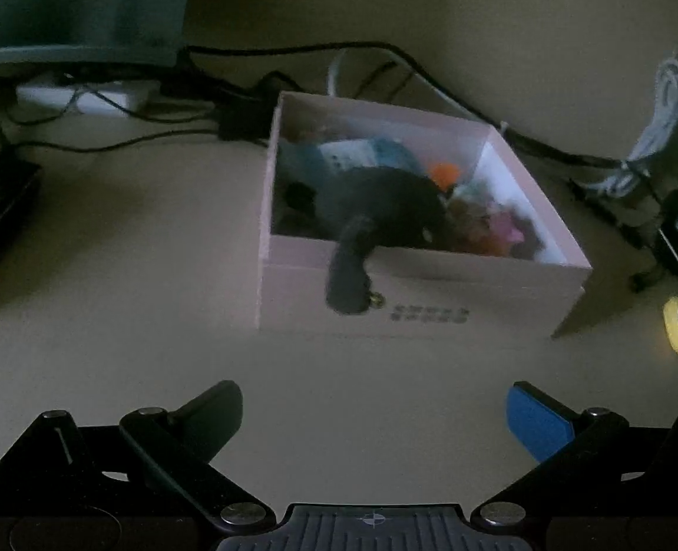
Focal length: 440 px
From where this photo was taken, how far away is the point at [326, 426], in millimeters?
around 213 mm

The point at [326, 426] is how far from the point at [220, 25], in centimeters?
around 41.2 cm

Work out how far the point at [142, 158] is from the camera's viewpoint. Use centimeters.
around 35.7 cm

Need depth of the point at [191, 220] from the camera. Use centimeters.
around 30.7 cm

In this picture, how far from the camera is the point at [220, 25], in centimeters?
around 40.5 cm

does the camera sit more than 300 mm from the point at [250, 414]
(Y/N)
N

